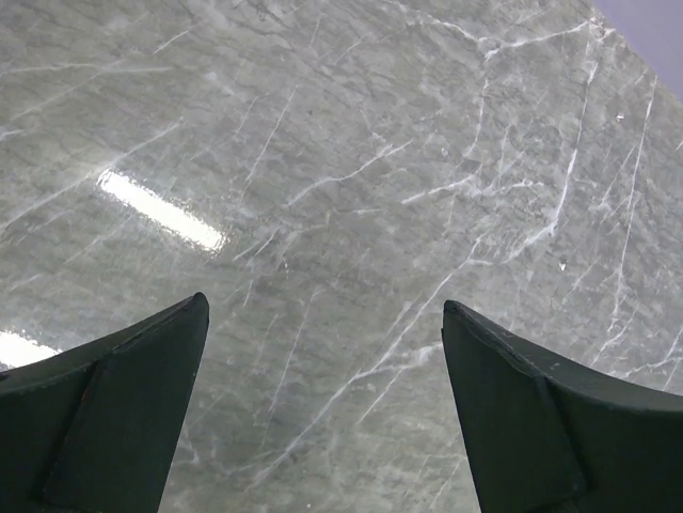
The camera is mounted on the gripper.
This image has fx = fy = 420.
**Can you tell if point (467,170) is closer to the camera than point (295,449)? Return a boolean.**
False

**Tell me how much more distant point (51,141) is than point (514,490). Give it in centimeters. Roughly is fine.**
About 17 centimetres.

**Point (355,162) — depth? Give it in centimeters. Roughly is fine.**
About 34 centimetres.

**Need depth of point (552,100) from the camera. Give it in centimeters. Roughly is fine.**
About 43 centimetres.

**What depth does the camera see point (259,179) at? Give it in centimeters. Roughly is fine.**
About 31 centimetres.

**How long would a straight line from point (552,100) to point (355,162) be? Give it in centimeters. Roughly is fine.**
About 24 centimetres.

**What's the distance between point (51,141) and point (259,179)? Give it in centimeters. Roughly is fine.**
About 13 centimetres.

